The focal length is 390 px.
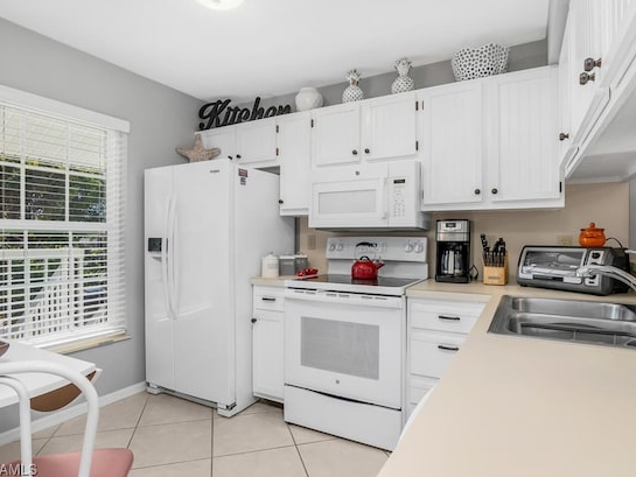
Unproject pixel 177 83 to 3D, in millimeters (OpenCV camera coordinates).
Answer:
(-1125, -1251, 3152)

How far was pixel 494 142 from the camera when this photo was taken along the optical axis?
7.58ft

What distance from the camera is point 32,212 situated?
8.06ft

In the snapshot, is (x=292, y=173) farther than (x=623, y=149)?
Yes

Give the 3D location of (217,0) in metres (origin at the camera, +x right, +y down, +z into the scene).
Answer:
(-0.48, -1.15, 1.88)

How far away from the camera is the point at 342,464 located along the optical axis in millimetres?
2065

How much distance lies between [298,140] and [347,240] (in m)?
0.86

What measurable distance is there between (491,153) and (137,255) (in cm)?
263

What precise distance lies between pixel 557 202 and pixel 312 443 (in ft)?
6.51

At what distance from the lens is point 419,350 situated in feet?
7.04

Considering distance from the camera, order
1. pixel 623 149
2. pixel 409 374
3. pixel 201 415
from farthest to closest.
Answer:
1. pixel 201 415
2. pixel 409 374
3. pixel 623 149

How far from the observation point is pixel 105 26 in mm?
2345

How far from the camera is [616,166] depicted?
1.91 metres

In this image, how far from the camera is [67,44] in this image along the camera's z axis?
2582 millimetres

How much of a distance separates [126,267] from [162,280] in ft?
1.29

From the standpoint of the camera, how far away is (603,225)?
2273 millimetres

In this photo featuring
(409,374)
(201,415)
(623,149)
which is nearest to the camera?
(623,149)

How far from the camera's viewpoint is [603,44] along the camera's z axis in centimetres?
97

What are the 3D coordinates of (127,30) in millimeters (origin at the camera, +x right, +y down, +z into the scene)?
(-1153, -1262, 2382)

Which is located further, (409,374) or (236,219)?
(236,219)

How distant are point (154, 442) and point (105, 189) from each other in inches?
69.1

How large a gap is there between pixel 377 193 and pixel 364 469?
1579mm

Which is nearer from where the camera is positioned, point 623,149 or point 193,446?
point 623,149
